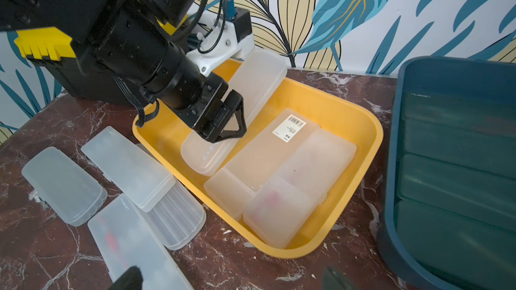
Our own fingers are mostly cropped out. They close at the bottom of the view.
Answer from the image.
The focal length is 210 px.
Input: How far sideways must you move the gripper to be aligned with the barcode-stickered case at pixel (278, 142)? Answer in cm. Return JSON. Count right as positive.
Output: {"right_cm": 7.9}
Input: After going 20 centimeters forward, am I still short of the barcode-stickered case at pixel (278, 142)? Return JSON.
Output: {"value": true}
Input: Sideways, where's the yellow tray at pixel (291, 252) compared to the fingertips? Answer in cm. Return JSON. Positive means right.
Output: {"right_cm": 6.2}
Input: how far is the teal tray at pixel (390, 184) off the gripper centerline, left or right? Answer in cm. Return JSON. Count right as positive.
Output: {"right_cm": 18.1}
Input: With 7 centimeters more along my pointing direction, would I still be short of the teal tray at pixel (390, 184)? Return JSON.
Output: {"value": true}
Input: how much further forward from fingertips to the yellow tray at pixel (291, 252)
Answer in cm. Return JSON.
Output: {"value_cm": 8.8}
